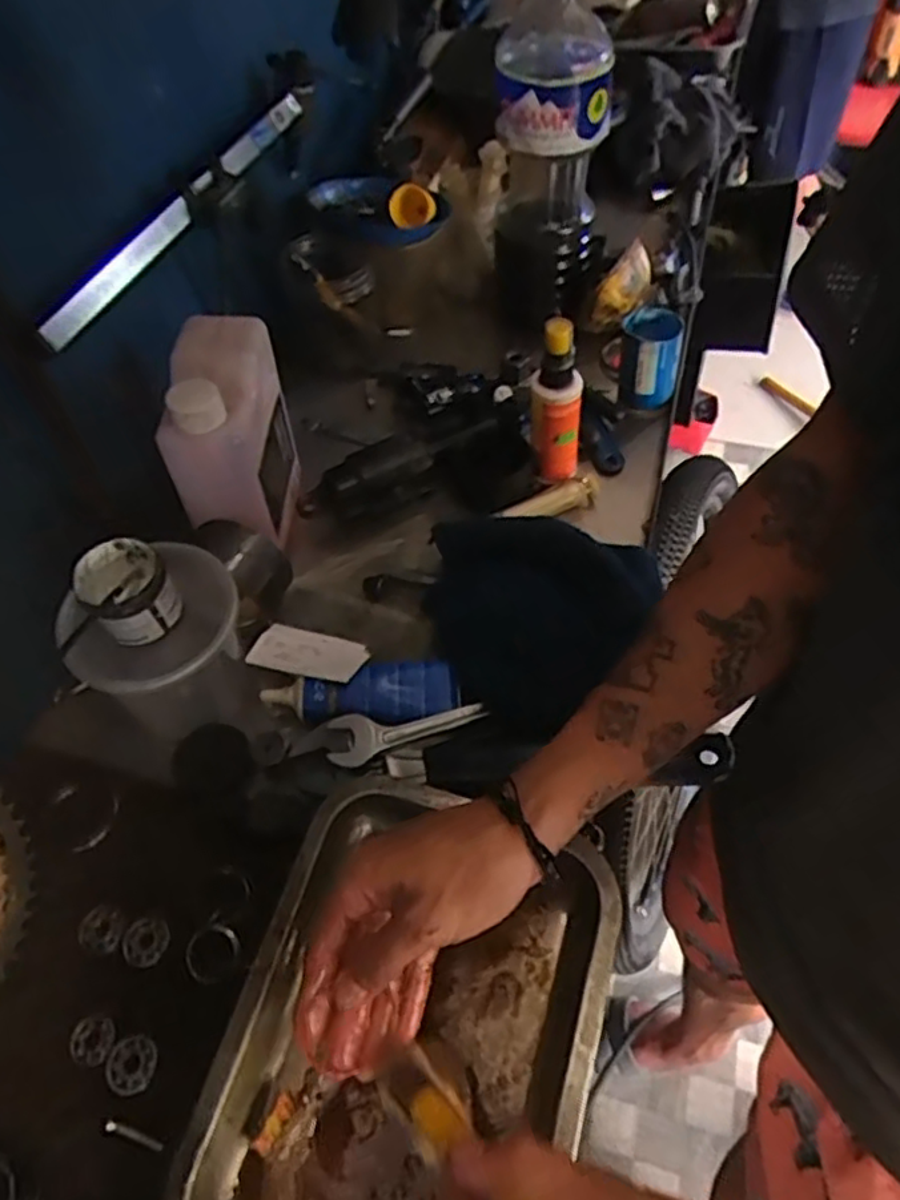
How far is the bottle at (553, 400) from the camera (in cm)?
64.3
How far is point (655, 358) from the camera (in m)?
0.698
